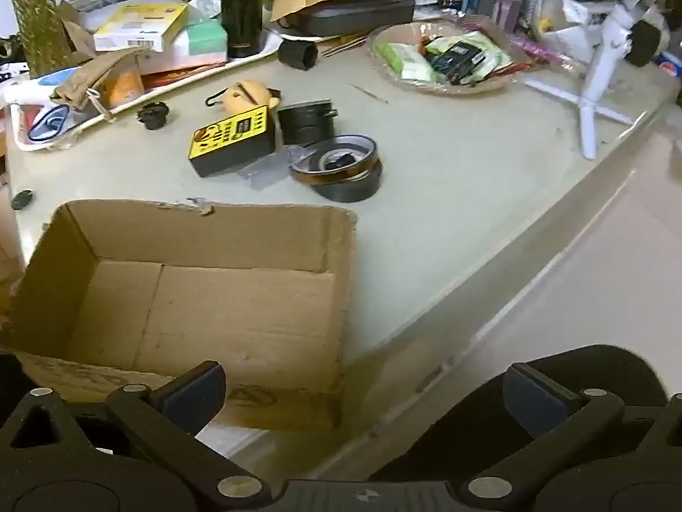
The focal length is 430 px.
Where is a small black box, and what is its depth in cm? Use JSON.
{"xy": [307, 121], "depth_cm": 40.8}
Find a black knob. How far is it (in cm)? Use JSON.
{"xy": [152, 114], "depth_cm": 44.9}
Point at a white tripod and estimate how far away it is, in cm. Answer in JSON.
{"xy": [599, 77], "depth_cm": 51.3}
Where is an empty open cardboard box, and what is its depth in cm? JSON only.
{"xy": [189, 299], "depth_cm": 31.4}
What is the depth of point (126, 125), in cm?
46.6
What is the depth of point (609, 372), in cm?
19.4
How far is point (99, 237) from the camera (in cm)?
30.2
